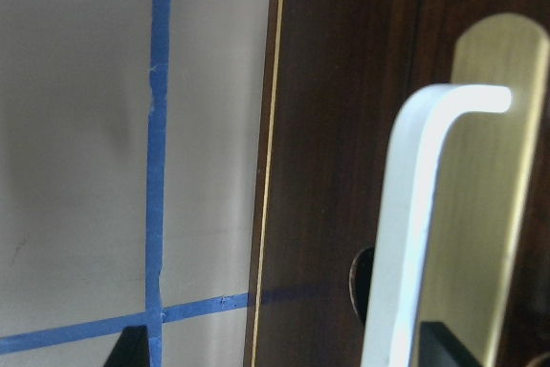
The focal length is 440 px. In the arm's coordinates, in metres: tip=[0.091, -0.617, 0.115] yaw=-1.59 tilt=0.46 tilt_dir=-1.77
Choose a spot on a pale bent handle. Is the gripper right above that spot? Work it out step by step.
Pale bent handle: pixel (426, 119)
Going straight down, the gripper lands at: (179, 237)
Error right in the picture ≈ 0.024 m
Error up in the picture ≈ 0.077 m
Picture right, in the arm's axes = (cos(yaw), sin(yaw)) = (cos(-1.59), sin(-1.59)) = (-0.019, -1.000)
Picture up, in the arm's axes = (-sin(yaw), cos(yaw)) = (1.000, -0.019)
Move = error right × picture right + error up × picture up = 0.024 × (-0.019, -1.000) + 0.077 × (1.000, -0.019) = (0.077, -0.025) m
Target = tip + move = (0.091, -0.617) + (0.077, -0.025) = (0.168, -0.642) m
Distance to move = √(0.077² + (-0.025)²) = 0.081 m
Lined up (within 0.02 m)? 0.081 ≥ 0.02, so no
